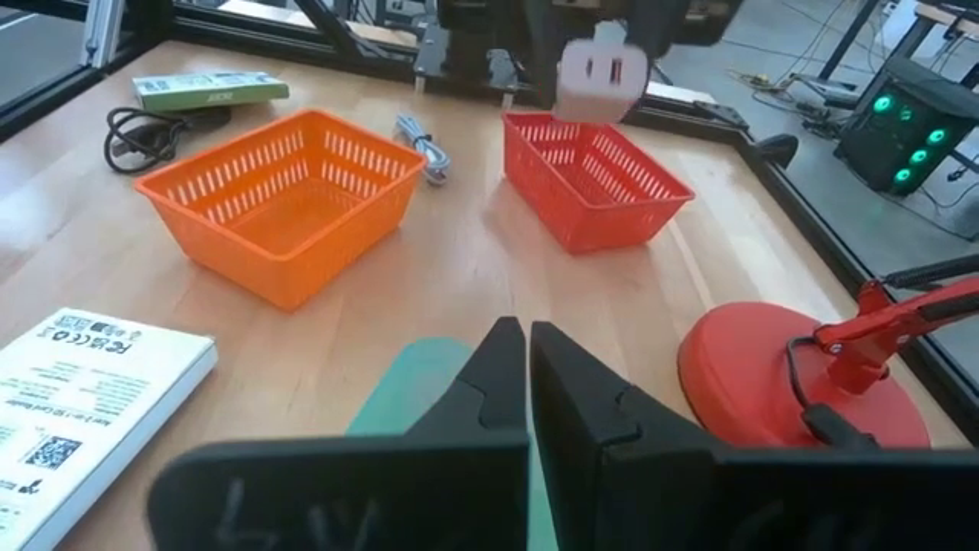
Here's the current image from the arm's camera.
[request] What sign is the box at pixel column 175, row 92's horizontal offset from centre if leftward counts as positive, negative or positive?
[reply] Positive
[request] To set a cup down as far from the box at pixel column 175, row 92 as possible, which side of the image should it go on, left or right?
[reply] Right
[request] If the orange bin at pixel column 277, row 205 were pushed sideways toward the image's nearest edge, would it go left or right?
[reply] Left
